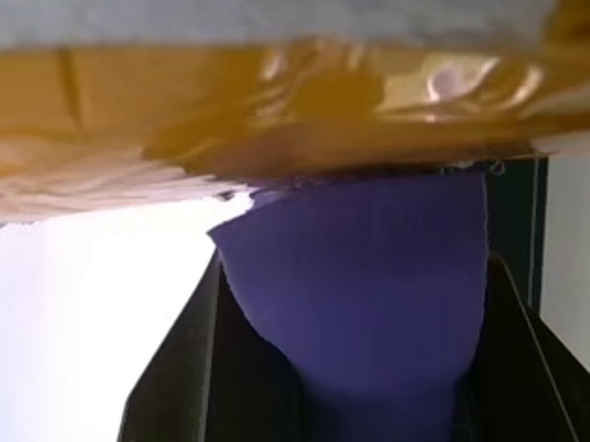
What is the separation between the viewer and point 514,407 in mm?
63

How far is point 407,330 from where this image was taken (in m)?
0.064

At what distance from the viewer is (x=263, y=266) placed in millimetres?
63

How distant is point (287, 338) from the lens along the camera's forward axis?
6.4 cm

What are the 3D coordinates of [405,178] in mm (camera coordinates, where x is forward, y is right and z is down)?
(63, 9, -4)

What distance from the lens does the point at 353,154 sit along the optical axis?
0.061 meters

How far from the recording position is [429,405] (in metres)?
0.067

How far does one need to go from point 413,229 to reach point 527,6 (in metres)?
0.021

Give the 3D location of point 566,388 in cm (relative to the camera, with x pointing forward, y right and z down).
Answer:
(6.4, 2.3, 1.4)

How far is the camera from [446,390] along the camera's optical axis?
6.6 centimetres

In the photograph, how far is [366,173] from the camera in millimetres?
63

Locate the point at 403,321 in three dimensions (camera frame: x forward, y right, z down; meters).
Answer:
(0.063, 0.009, 0.008)

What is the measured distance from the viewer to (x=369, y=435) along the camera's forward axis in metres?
0.068
